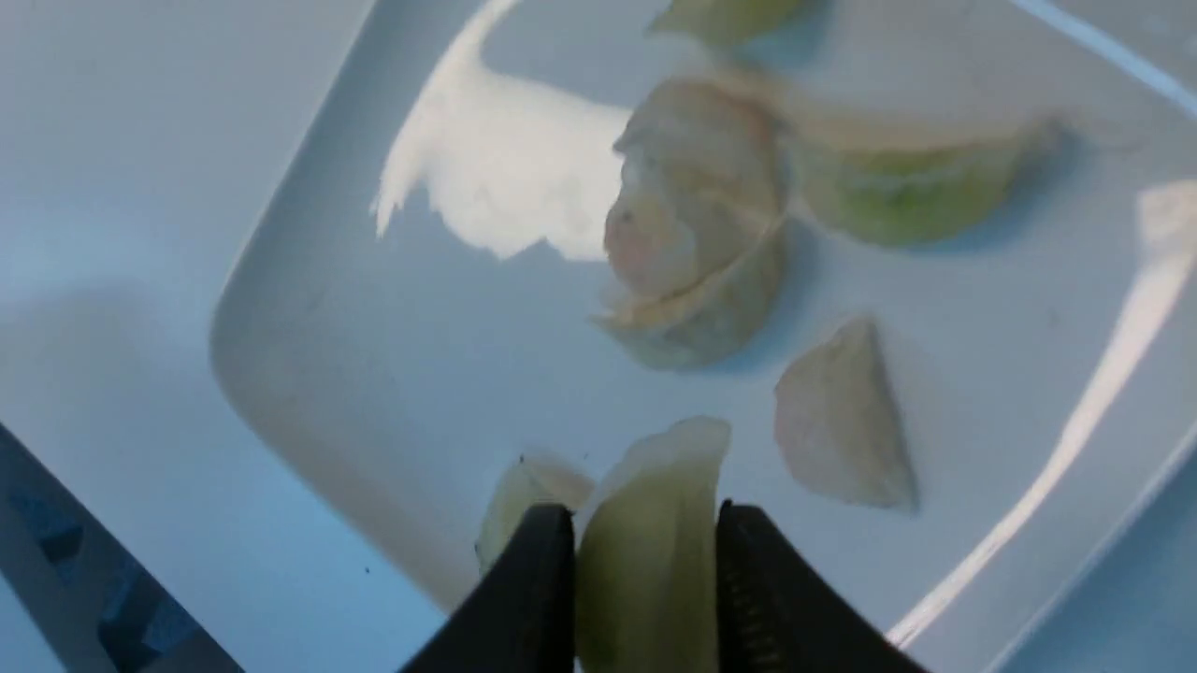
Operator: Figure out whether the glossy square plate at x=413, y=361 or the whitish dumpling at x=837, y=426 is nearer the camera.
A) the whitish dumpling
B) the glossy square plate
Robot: A
